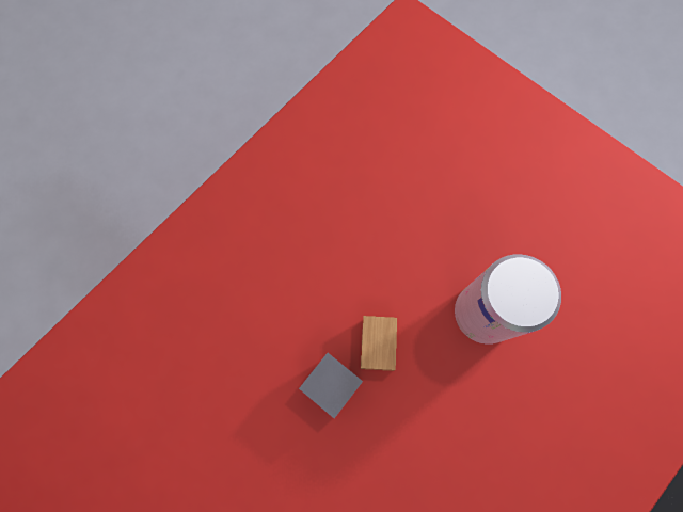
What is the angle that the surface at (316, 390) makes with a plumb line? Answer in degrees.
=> 90 deg
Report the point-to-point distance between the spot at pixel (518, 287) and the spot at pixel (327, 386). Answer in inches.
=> 7.8 inches
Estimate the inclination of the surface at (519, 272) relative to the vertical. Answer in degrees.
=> 90 deg
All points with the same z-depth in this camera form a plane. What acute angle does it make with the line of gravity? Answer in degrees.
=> 75 deg
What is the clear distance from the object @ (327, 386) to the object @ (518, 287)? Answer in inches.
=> 4.6 inches
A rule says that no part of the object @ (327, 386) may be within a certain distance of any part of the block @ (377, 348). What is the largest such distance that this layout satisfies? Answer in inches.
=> 0.4 inches
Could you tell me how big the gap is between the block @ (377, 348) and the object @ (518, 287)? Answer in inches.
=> 2.5 inches
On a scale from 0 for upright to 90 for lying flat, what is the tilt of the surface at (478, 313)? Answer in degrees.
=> 0 deg
